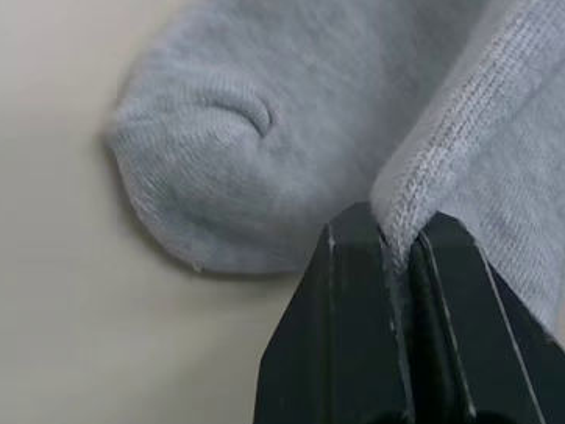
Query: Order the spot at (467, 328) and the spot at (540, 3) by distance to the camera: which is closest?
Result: The spot at (467, 328).
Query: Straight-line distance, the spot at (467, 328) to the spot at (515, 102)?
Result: 4.2 cm.
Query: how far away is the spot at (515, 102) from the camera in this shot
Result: 9.1 cm.
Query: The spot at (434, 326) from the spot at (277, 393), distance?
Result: 1.8 cm.
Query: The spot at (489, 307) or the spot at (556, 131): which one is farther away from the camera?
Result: The spot at (556, 131).
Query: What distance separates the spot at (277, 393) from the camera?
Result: 6.2 cm.
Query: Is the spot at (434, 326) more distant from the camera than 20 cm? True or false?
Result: False.
